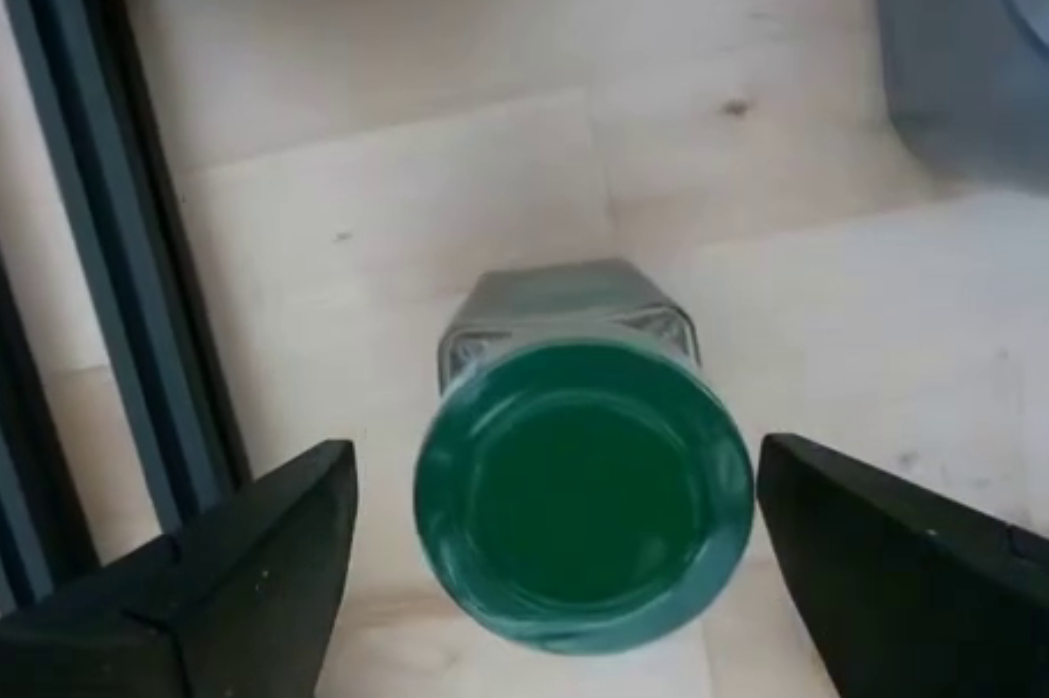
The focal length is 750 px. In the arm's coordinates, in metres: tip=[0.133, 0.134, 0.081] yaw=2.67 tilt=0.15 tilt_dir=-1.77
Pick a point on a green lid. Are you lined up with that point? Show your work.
Green lid: pixel (582, 494)
Spot straight below the gripper: (552, 460)
Gap right in the image ~ 0.003 m
Gap up in the image ~ 0.004 m
Image right, in the arm's axes = (cos(yaw), sin(yaw)) = (cos(2.67), sin(2.67)) = (-0.891, 0.454)
Image up, in the arm's axes = (-sin(yaw), cos(yaw)) = (-0.454, -0.891)
Move = gap right * image right + gap up * image up = 0.003 * (-0.891, 0.454) + 0.004 * (-0.454, -0.891) = (-0.004, -0.002) m
Target = tip + move = (0.133, 0.134) + (-0.004, -0.002) = (0.129, 0.132) m
Distance to move = sqrt((-0.004)**2 + (-0.002)**2) = 0.004 m
Lined up (within 0.02 m)? 0.004 < 0.02, so yes
